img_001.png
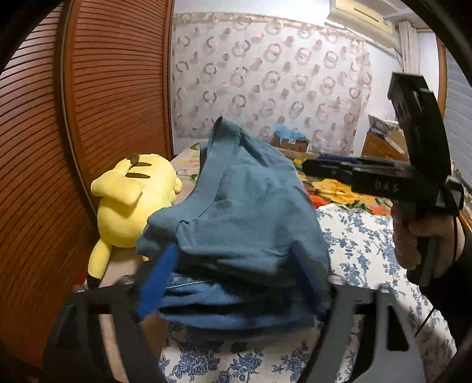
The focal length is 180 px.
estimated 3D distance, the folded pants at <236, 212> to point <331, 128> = 205 centimetres.
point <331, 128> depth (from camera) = 171 centimetres.
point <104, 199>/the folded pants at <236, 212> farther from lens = Point <104, 199>.
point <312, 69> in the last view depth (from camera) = 140 centimetres.
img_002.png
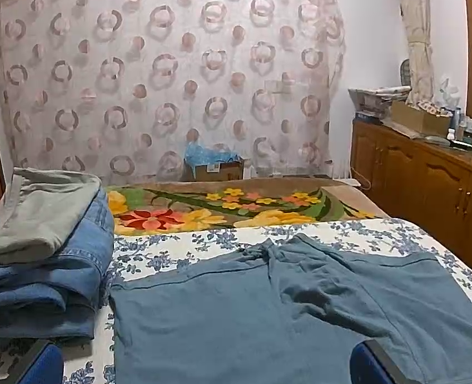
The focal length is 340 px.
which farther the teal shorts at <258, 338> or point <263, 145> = Point <263, 145>.
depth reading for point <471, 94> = 163 centimetres.
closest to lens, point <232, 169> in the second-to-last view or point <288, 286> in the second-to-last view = Point <288, 286> in the second-to-last view.
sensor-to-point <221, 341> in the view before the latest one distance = 16 centimetres.
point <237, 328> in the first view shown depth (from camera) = 12 centimetres.
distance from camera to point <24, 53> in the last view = 177 centimetres.
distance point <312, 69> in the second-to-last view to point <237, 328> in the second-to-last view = 209 centimetres.
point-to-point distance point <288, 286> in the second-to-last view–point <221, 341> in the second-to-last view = 11 centimetres.
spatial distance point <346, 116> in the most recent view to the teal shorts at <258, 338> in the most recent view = 222 centimetres.
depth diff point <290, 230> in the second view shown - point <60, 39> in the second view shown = -127 centimetres.
